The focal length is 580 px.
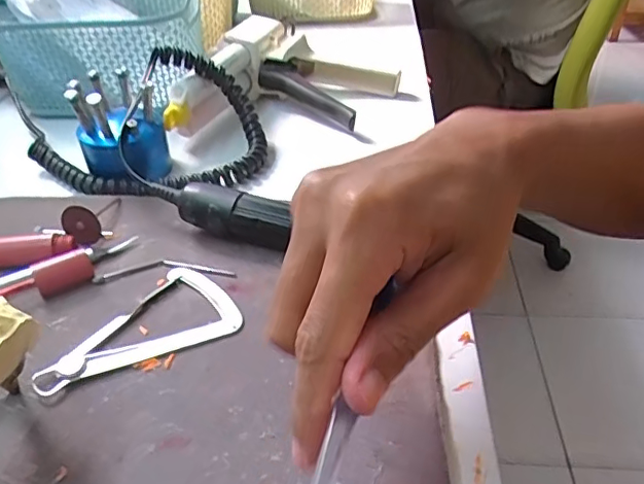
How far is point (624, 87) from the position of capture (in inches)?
97.27

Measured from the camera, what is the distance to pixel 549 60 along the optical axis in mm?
1143

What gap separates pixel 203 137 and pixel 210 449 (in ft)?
0.881

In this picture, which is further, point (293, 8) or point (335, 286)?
point (293, 8)

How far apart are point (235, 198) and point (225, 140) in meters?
0.119

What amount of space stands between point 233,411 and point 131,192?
0.195 meters

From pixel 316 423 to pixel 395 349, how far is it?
3.6 centimetres

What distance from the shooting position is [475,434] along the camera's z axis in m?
0.241

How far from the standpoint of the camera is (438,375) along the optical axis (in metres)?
0.263

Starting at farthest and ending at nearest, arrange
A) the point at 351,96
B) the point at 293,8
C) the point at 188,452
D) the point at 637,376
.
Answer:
the point at 637,376, the point at 293,8, the point at 351,96, the point at 188,452

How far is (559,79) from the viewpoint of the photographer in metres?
1.203

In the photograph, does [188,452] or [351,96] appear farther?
[351,96]

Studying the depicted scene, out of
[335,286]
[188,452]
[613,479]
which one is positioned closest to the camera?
[335,286]

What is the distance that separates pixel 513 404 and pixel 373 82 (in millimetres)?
817

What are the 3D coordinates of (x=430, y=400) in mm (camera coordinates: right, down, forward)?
(48, 69, 253)

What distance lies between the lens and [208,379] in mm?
266

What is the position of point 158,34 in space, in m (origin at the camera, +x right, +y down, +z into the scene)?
(-0.128, -0.163, 0.452)

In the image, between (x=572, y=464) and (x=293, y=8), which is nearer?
(x=293, y=8)

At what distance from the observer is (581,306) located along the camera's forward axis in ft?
4.394

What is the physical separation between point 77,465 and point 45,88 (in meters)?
0.355

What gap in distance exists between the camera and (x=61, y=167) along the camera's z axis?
41.3 centimetres

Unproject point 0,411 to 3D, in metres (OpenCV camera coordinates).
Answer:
(-0.142, 0.075, 0.254)

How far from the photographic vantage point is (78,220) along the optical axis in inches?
13.49
